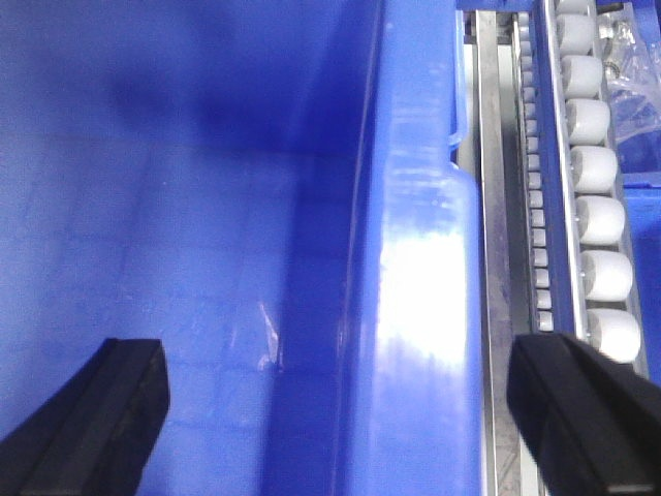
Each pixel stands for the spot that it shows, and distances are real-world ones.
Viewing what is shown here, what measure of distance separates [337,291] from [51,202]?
0.17 metres

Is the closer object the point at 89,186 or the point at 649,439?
the point at 649,439

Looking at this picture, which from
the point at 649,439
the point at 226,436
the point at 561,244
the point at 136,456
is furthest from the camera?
the point at 561,244

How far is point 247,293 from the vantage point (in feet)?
0.91

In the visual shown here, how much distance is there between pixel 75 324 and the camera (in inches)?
10.66

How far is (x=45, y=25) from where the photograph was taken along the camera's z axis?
24.6cm

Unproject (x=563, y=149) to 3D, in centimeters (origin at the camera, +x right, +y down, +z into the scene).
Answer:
(14.8, -5.3, 32.5)

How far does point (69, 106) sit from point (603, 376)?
0.30 m

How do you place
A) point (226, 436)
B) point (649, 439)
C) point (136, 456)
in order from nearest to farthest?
point (649, 439), point (136, 456), point (226, 436)

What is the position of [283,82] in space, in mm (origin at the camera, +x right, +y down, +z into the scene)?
(-24, -79, 268)

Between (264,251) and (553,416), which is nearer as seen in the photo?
(553,416)

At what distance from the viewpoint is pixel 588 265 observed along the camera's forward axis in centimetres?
30.0

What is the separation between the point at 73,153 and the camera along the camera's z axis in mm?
304

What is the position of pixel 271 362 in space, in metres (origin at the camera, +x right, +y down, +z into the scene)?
(-0.030, 0.067, 0.264)

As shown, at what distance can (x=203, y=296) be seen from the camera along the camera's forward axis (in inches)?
10.83

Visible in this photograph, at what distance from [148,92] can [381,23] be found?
0.18 meters

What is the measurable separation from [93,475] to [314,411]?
19.1 centimetres

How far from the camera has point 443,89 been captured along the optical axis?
14.3 cm

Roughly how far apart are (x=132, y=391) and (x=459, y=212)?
8.4cm

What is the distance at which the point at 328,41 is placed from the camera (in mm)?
243

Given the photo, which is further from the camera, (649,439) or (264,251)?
(264,251)

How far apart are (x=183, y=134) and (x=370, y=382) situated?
220mm

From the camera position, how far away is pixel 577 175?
0.32 metres
